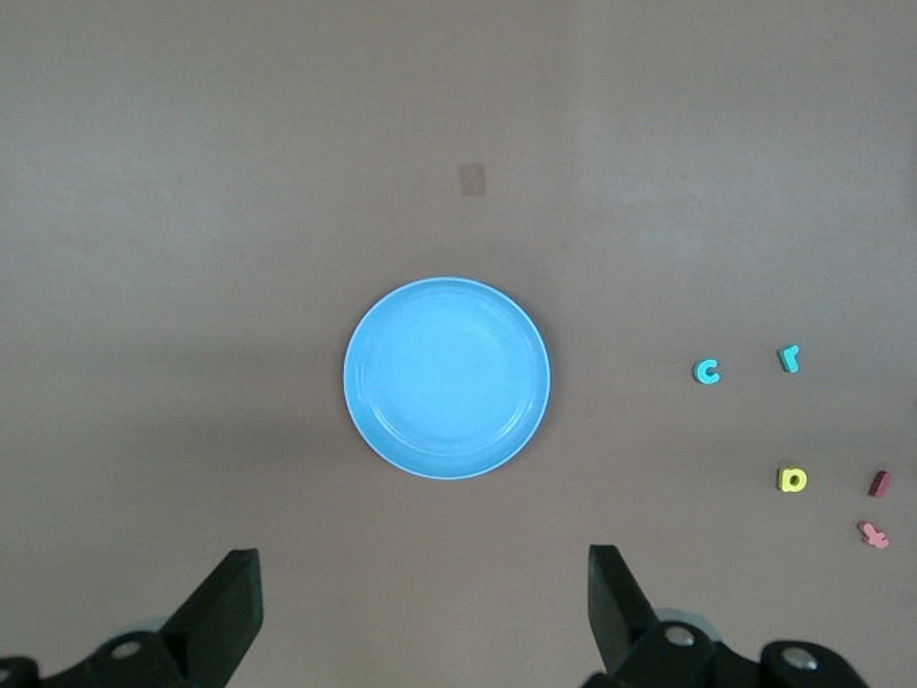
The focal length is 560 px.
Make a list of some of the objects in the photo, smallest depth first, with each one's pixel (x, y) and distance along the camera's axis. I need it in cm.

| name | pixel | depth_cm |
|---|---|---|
| blue letter | [788, 356] | 54.8 |
| blue letter | [702, 373] | 54.9 |
| blue plate | [446, 379] | 55.4 |
| yellow letter | [790, 479] | 56.8 |

